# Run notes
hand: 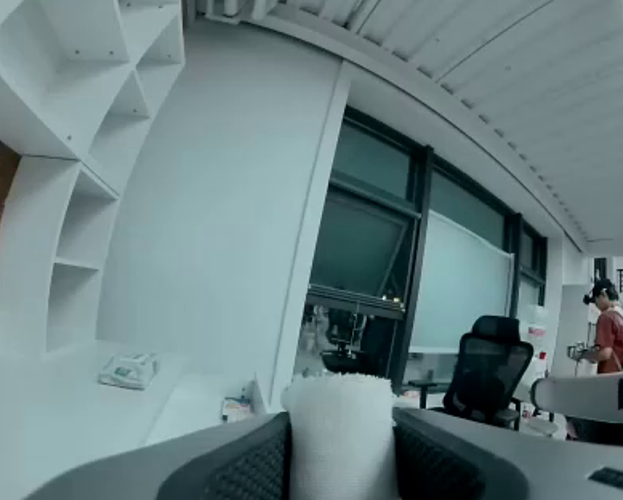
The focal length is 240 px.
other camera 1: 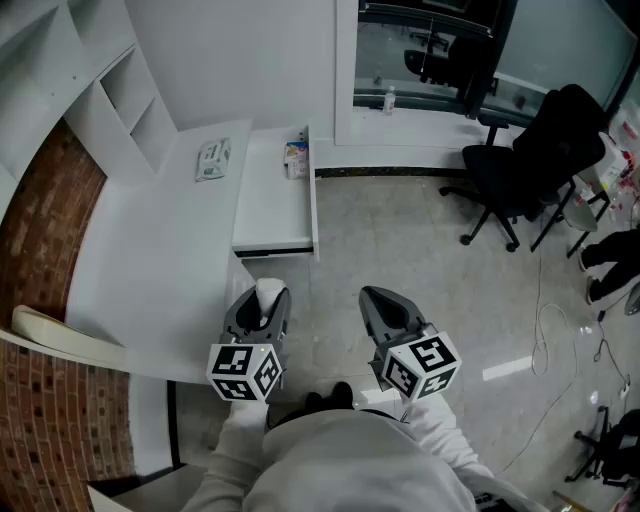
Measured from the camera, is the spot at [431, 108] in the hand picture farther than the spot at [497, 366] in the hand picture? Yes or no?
Yes
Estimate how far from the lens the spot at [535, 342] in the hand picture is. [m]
1.46
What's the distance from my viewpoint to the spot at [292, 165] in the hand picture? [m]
1.28
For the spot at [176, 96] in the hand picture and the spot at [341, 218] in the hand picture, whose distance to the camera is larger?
spot at [341, 218] in the hand picture
